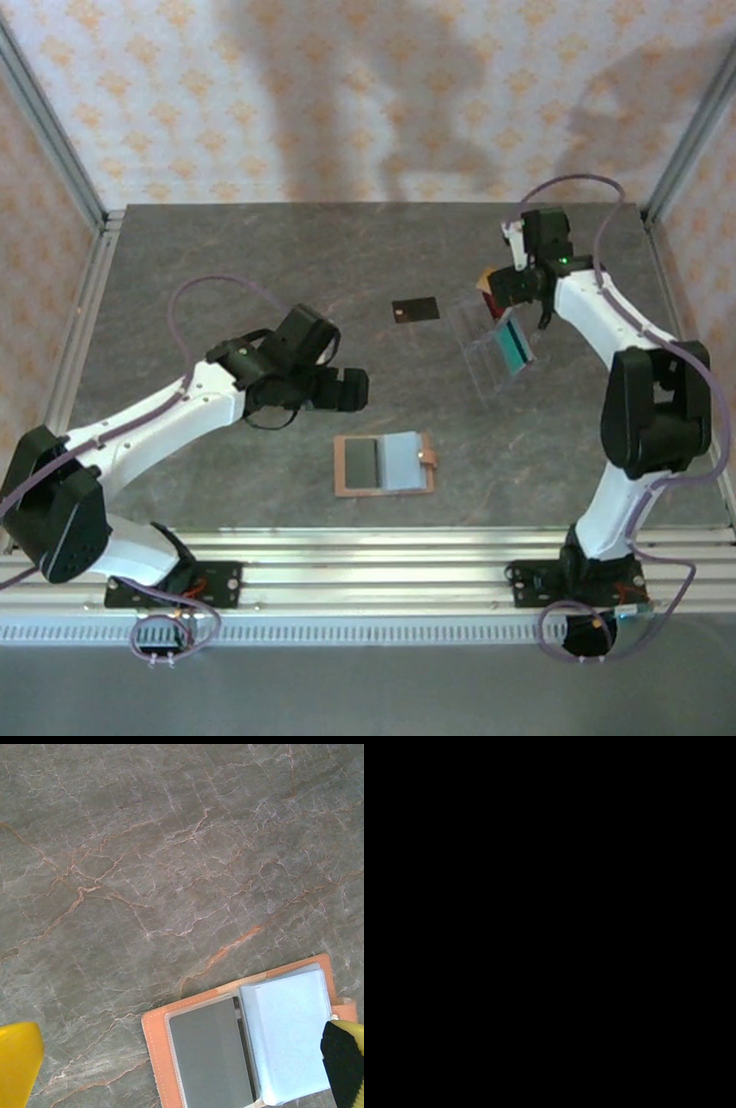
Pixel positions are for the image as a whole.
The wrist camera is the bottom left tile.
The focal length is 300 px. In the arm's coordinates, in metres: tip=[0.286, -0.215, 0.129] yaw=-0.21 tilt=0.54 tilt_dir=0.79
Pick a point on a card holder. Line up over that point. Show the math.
Card holder: at (156, 1055)
Spot straight below the gripper: (129, 977)
Error right in the picture ≈ 0.015 m
Error up in the picture ≈ -0.053 m
Picture right, in the arm's axes = (cos(yaw), sin(yaw)) = (cos(-0.21), sin(-0.21)) = (0.978, -0.208)
Picture up, in the arm's axes = (-sin(yaw), cos(yaw)) = (0.208, 0.978)
Move = error right × picture right + error up × picture up = 0.015 × (0.978, -0.208) + (-0.053) × (0.208, 0.978) = (0.004, -0.055) m
New position = tip + move = (0.286, -0.215) + (0.004, -0.055) = (0.290, -0.270) m
Length of the move = √(0.004² + (-0.055)²) = 0.055 m
Already lined up (within 0.02 m)? 0.055 ≥ 0.02, so no
